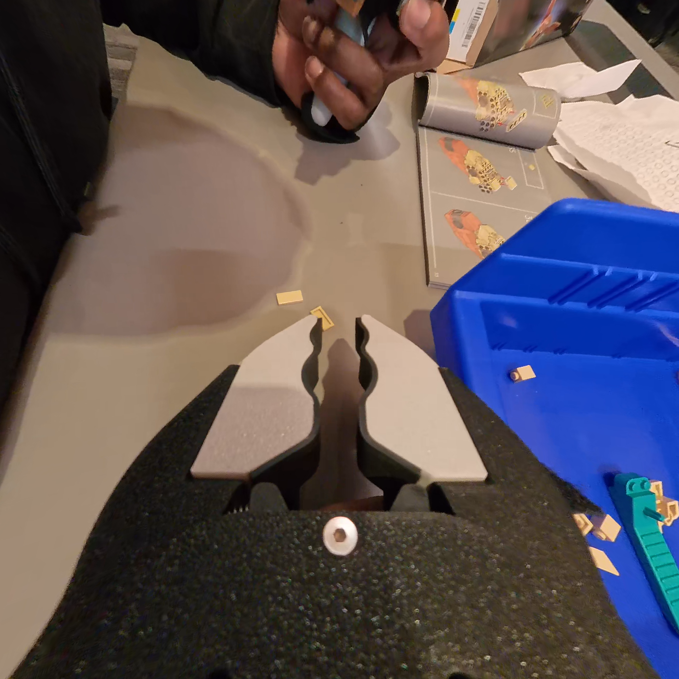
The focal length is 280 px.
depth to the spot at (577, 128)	0.302 meters
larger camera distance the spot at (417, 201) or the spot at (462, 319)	the spot at (417, 201)
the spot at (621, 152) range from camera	0.275 meters
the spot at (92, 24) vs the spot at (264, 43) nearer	the spot at (92, 24)
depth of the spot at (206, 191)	0.212 meters
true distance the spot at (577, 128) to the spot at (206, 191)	0.380 meters
